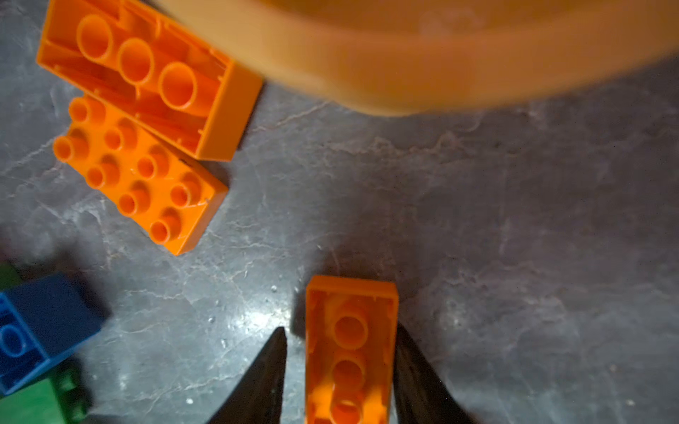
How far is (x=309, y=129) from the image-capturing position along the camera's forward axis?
0.091 m

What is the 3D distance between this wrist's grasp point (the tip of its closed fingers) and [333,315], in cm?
1.7

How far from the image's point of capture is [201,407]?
0.115m

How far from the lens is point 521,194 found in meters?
0.083

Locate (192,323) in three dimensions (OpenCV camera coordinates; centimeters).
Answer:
(-6.6, 5.1, 11.0)

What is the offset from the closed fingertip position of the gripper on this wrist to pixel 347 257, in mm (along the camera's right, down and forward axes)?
(6, -31, 1)

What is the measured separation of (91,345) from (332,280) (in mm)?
133

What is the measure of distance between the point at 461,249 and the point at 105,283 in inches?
6.30

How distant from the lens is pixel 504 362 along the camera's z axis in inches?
3.60

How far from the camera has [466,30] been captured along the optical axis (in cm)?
7.6

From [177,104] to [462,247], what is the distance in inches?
4.22

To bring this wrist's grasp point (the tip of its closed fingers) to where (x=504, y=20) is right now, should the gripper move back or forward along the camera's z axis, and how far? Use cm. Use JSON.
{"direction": "back", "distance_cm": 2.0}

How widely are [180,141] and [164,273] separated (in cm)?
6.6

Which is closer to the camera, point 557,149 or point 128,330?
point 557,149

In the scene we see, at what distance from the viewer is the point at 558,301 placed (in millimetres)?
86

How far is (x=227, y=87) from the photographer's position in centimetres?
7.2

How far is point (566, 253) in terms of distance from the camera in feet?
0.274

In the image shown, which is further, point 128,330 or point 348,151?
point 128,330

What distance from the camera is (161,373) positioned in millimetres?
116

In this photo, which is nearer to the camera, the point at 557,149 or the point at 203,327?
the point at 557,149

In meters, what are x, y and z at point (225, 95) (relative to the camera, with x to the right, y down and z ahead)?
(-0.033, -0.031, 0.072)

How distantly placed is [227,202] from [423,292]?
0.281 feet

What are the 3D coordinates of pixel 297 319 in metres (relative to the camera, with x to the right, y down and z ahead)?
(-0.016, 0.046, 0.102)

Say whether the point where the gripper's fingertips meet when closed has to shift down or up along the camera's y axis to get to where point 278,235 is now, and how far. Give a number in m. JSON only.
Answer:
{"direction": "up", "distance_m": 0.039}

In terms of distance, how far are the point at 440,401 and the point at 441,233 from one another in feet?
0.158
